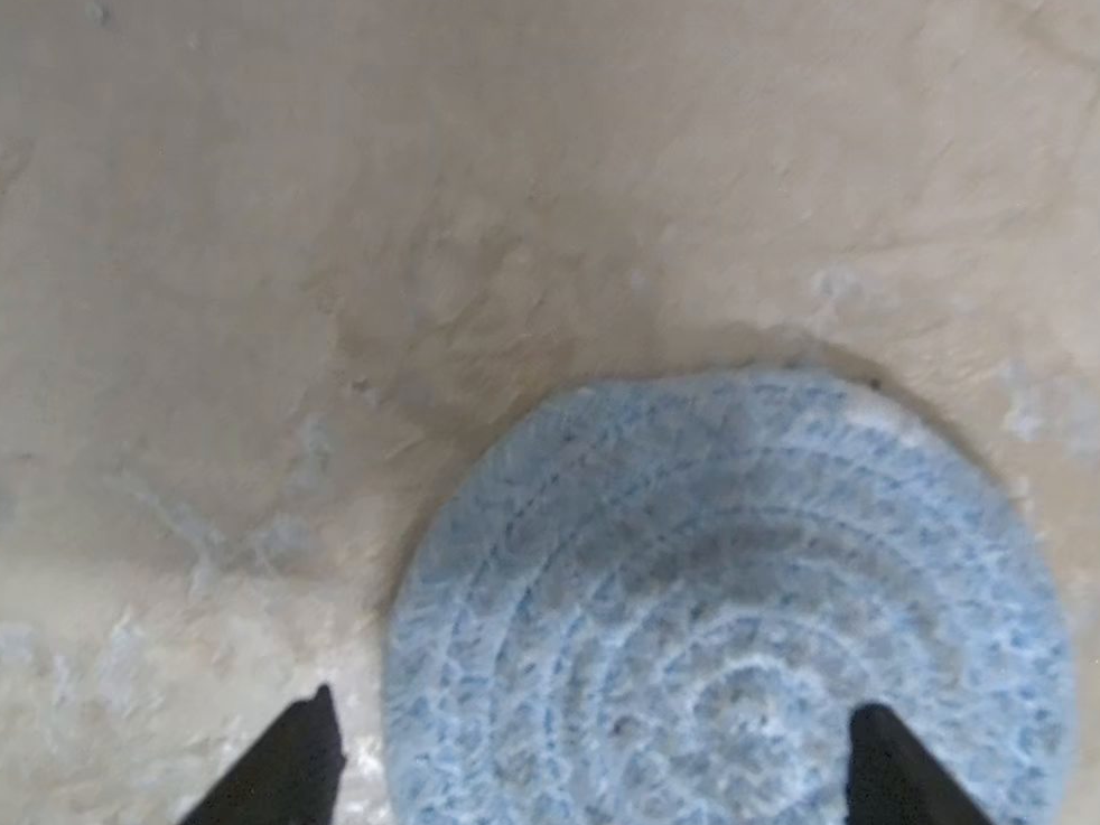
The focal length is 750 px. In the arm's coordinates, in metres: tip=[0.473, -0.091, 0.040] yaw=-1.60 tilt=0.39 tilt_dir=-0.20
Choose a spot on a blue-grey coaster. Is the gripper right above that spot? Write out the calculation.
Blue-grey coaster: pixel (725, 554)
Where the gripper would land: (574, 672)
Gap right in the image: about 0.022 m
Gap up in the image: about 0.017 m
Image right, in the arm's axes = (cos(yaw), sin(yaw)) = (cos(-1.60), sin(-1.60)) = (-0.029, -1.000)
Image up, in the arm's axes = (-sin(yaw), cos(yaw)) = (1.000, -0.029)
Move = gap right * image right + gap up * image up = 0.022 * (-0.029, -1.000) + 0.017 * (1.000, -0.029) = (0.016, -0.022) m
New position = tip + move = (0.473, -0.091) + (0.016, -0.022) = (0.489, -0.113) m
Length of the move = sqrt(0.016^2 + (-0.022)^2) = 0.027 m
Lined up (within 0.02 m)? 0.027 >= 0.02, so no
